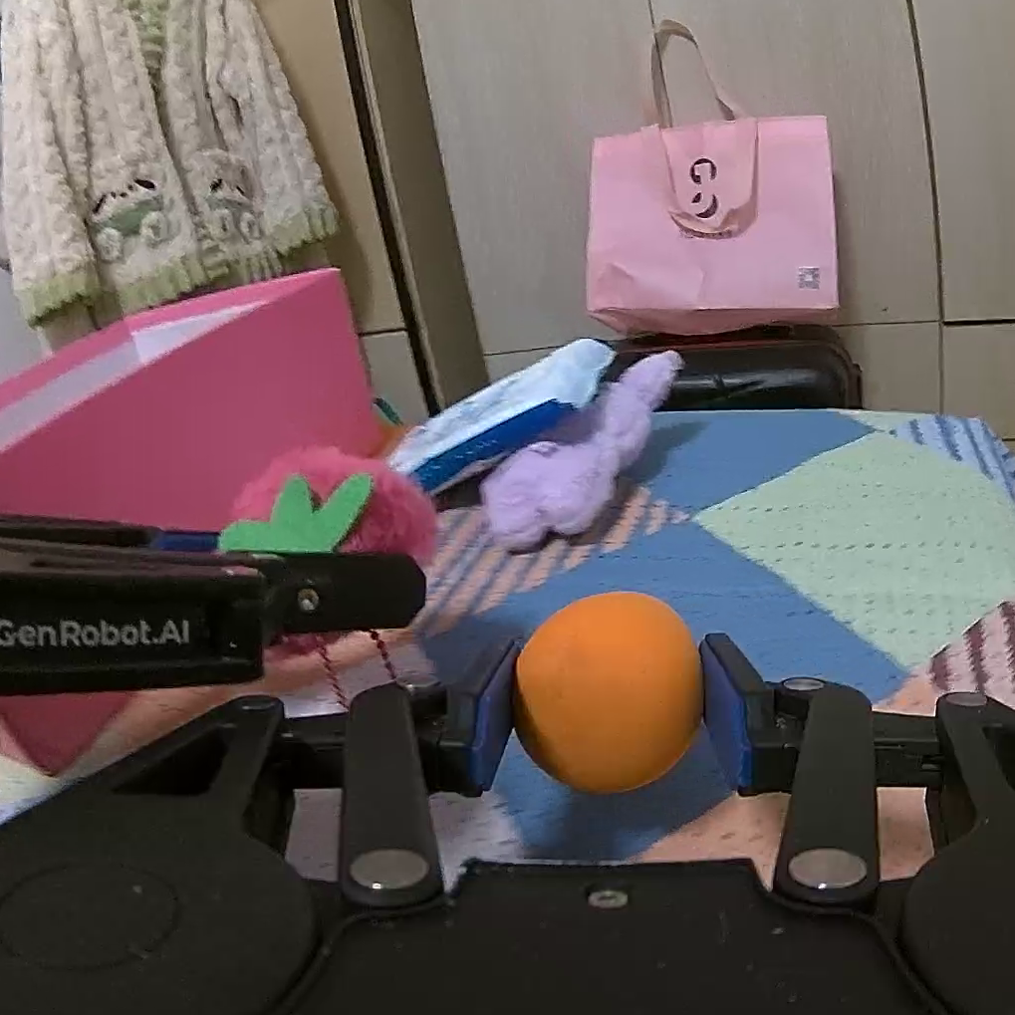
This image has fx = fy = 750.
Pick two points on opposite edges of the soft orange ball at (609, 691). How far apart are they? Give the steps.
True size ≈ 3.7 cm
Opposite edges: (609, 593), (609, 794)
Size in pixels = 794 − 593 = 201 px
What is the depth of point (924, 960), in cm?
4.1
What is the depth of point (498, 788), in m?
0.187
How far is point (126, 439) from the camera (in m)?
0.246
